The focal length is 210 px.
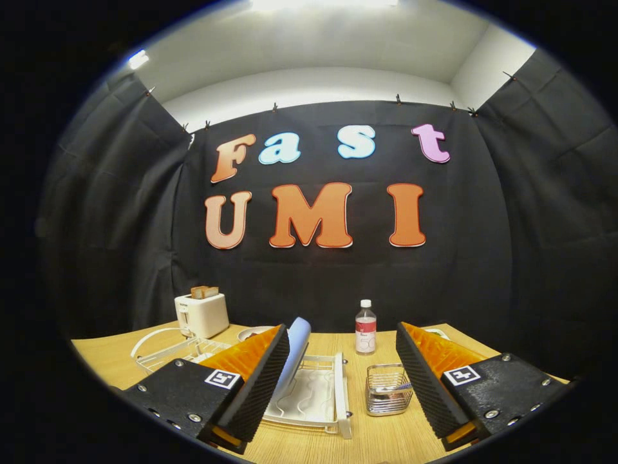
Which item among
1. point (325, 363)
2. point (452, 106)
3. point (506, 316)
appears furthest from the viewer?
point (452, 106)

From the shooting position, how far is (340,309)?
0.770 metres

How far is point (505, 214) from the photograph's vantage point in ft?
2.260

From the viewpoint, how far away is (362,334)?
47.4 centimetres

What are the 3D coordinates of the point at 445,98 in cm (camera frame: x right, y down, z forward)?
(92.6, -115.0, 97.8)

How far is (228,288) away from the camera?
2.922 feet

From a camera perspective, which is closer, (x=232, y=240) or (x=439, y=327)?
(x=439, y=327)

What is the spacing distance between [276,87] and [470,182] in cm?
148.2

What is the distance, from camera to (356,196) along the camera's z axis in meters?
0.859

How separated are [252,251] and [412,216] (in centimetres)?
70.4

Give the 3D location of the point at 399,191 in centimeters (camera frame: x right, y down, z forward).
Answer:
(38.0, -20.5, 82.6)

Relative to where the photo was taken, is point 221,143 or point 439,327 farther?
point 221,143

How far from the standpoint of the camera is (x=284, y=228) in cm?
89.3

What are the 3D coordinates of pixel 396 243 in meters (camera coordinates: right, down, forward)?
(0.344, 0.050, 0.784)

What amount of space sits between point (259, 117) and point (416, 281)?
1329 mm

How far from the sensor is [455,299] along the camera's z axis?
0.675 m

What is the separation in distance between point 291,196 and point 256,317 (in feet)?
2.046

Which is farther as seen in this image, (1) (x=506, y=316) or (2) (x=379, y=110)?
(2) (x=379, y=110)

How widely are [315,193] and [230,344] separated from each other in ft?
2.445

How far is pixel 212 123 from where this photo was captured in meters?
1.196

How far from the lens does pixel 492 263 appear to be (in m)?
0.663

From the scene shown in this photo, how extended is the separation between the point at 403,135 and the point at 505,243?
31.55 inches

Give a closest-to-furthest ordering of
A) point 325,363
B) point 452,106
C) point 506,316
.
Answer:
1. point 325,363
2. point 506,316
3. point 452,106
